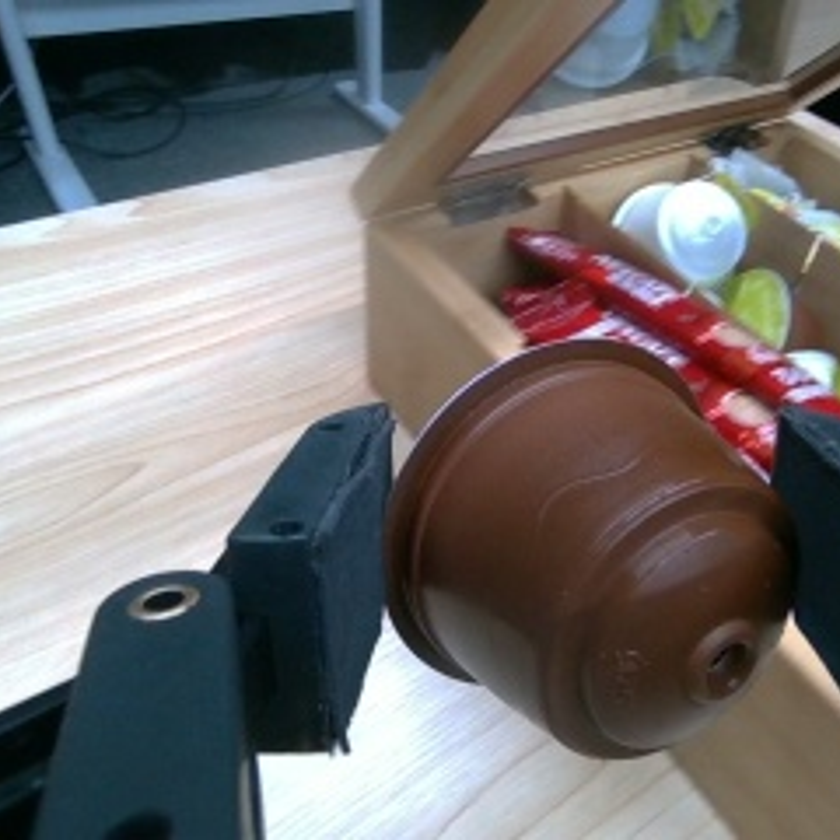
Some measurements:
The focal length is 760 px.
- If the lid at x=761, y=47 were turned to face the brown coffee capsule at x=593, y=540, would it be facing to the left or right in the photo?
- Left
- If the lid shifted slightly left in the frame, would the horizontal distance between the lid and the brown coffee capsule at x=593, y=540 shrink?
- Yes
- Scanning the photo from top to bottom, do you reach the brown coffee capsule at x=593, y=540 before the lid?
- No
